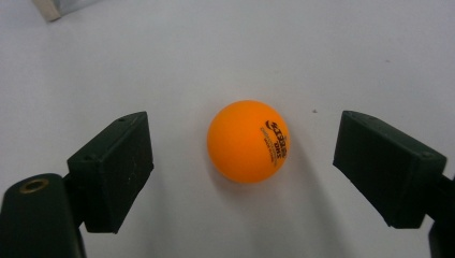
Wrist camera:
Where in the image can you see the small orange plastic ball? If something is missing from the image, reply NOT_FOUND.
(247, 141)
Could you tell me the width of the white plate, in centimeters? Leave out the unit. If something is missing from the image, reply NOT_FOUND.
NOT_FOUND
Locate the white table with one point. If something is missing from the image, reply NOT_FOUND.
(323, 55)
